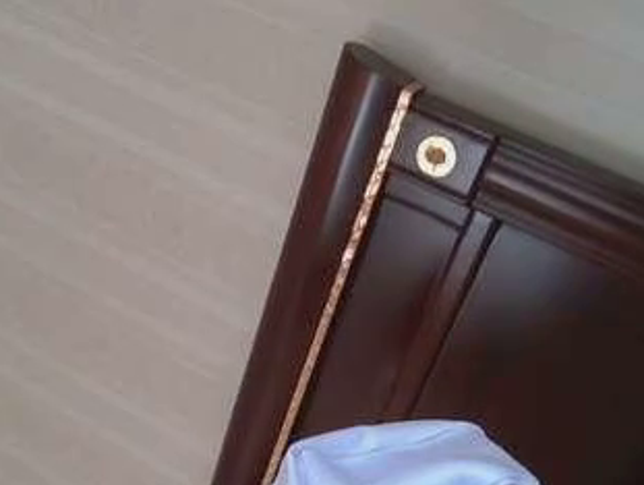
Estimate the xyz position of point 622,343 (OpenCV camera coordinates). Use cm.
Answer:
(17.5, 5.9, 47.8)

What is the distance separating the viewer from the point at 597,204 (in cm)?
45.3

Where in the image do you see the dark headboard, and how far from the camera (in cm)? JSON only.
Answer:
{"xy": [518, 328], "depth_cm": 49.8}

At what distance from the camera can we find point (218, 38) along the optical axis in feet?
1.865

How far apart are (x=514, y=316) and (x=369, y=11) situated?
20.8 centimetres

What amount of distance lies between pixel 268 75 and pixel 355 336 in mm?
186

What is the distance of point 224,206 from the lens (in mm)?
614

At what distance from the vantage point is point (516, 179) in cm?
46.5

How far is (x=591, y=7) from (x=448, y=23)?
0.263ft

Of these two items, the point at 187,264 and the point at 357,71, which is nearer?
the point at 357,71

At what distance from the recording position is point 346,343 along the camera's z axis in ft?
1.771

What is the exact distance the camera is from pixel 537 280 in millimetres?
487

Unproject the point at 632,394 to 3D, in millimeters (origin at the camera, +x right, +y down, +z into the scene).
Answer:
(184, 91, 484)

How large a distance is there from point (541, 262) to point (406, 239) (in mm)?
80

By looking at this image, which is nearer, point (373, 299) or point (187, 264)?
point (373, 299)

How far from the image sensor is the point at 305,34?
1.782 ft

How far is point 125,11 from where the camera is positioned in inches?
23.24
